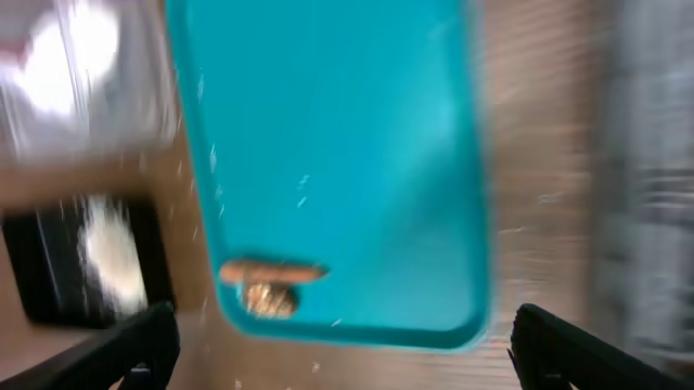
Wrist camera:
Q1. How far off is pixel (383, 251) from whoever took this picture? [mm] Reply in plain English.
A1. Pixel (383, 251) appears at a camera distance of 347 mm.

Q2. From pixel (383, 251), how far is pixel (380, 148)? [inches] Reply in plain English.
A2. Between pixel (383, 251) and pixel (380, 148), the distance is 4.0 in.

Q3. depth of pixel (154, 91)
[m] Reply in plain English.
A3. Looking through the camera, pixel (154, 91) is about 0.413 m away.

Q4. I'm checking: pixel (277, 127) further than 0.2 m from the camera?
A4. Yes

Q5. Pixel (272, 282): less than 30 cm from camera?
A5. No

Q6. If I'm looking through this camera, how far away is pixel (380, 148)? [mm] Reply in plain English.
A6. The estimated depth of pixel (380, 148) from the camera is 331 mm.

